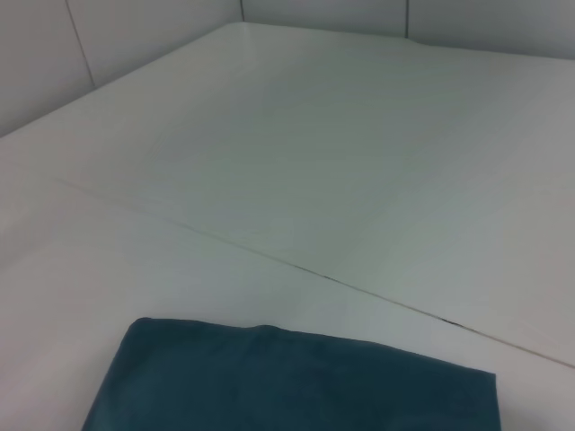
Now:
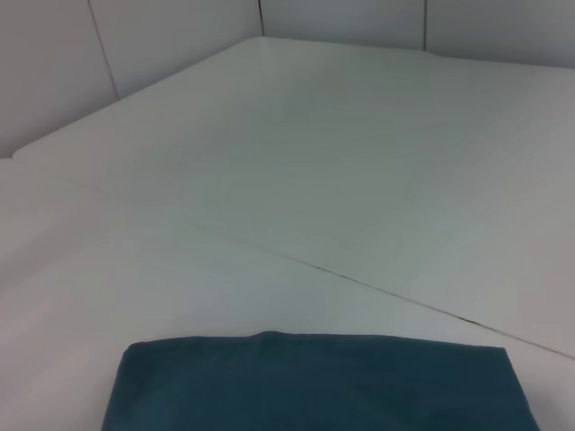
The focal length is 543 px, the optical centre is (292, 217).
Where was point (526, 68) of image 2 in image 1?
[509, 58]
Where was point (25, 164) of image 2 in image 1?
out of view
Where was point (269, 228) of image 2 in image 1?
[253, 226]
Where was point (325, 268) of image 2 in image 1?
[310, 268]
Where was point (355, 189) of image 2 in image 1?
[339, 184]
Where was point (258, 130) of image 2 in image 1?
[240, 122]
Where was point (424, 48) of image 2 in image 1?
[406, 36]
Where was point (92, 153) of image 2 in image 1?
[68, 146]
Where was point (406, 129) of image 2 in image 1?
[390, 122]
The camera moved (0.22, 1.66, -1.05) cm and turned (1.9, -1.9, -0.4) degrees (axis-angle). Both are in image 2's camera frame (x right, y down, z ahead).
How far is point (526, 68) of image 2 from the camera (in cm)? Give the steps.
In image 1: (509, 58)
Lens distortion: small
Without the rotation = (509, 58) rotated by (-1.9, 1.9, 0.4) degrees = (529, 77)
Shift in y = 77 - 68 = 9 px, too small to triangulate
Depth by eye: about 85.4 cm
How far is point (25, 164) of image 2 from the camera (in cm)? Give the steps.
In image 1: out of view, so can't triangulate
Depth by eye: about 78.9 cm
